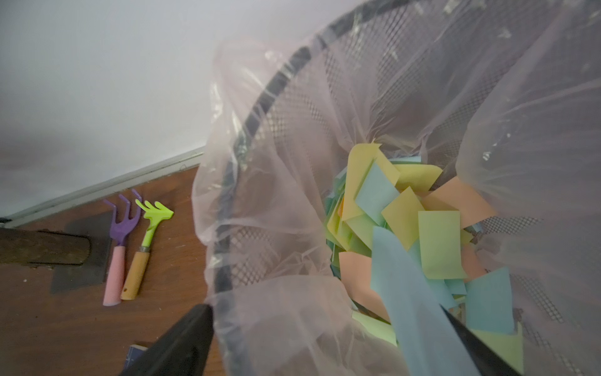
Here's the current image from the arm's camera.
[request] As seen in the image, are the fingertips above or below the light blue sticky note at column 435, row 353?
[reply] above
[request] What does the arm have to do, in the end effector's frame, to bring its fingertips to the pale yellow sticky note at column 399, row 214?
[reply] 4.2in right, 1.8in down, 5.7in forward
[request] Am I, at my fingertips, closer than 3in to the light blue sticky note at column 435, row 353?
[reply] yes
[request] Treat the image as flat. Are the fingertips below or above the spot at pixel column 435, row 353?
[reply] above
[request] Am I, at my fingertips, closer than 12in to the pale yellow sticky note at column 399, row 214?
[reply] yes
